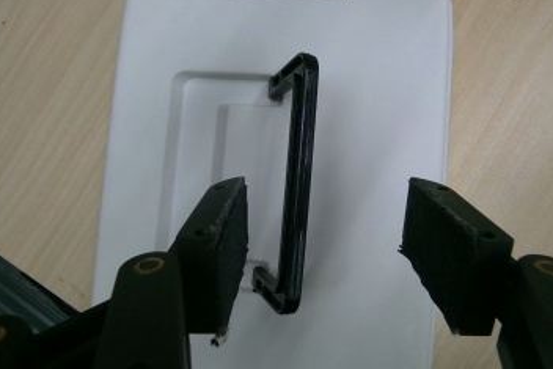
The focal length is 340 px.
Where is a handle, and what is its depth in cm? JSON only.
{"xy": [297, 181], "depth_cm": 13.1}
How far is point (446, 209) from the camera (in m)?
0.082
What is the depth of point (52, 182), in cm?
20.8
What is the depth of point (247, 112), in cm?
17.9
